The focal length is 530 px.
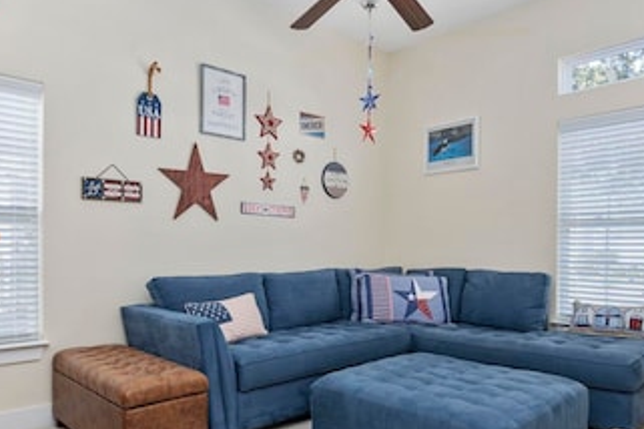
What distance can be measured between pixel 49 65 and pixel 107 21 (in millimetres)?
521

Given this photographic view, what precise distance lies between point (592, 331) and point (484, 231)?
1.19 metres

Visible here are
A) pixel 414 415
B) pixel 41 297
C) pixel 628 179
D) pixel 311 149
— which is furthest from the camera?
pixel 311 149

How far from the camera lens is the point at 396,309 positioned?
425cm

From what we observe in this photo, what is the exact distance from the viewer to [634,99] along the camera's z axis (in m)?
3.93

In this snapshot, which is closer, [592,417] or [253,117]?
[592,417]

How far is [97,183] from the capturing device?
10.7ft

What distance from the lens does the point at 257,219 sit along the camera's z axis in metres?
4.25

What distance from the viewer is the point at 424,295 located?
430 centimetres

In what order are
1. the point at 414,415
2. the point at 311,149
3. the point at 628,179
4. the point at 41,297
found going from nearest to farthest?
the point at 414,415, the point at 41,297, the point at 628,179, the point at 311,149

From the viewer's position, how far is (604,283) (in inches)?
158

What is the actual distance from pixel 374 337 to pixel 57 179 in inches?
91.5

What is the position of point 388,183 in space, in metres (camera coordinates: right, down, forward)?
(0.63, -0.29, 5.43)

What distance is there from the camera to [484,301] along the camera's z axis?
420 centimetres

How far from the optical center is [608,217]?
4.01 meters

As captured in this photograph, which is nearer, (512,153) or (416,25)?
(416,25)

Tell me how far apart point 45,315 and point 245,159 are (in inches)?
74.6

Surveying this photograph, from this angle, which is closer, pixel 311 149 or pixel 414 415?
pixel 414 415

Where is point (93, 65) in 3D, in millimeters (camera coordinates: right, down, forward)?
(-1472, -939, 3316)

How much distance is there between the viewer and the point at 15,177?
297 cm

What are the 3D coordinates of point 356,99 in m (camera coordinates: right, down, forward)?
(0.29, -1.07, 5.19)

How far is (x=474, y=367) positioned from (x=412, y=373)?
1.26ft

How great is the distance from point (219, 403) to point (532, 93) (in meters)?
3.40
